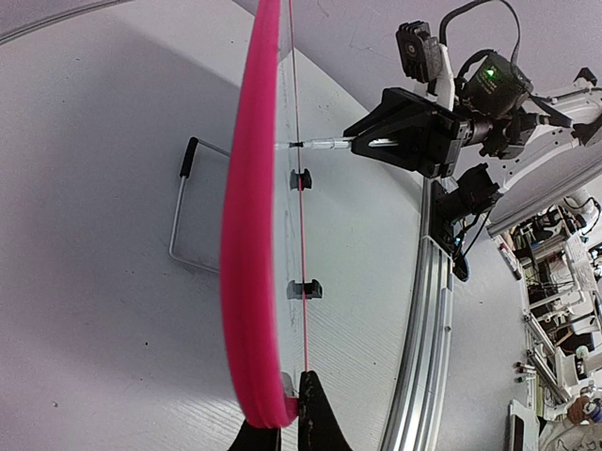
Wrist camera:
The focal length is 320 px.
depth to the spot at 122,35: 389 millimeters
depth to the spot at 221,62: 486 millimeters
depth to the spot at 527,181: 697 millimeters
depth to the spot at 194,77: 431 millimeters
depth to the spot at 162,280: 277 millimeters
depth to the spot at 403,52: 258 millimeters
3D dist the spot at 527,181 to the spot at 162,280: 873 millimeters
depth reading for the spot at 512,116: 304 millimeters
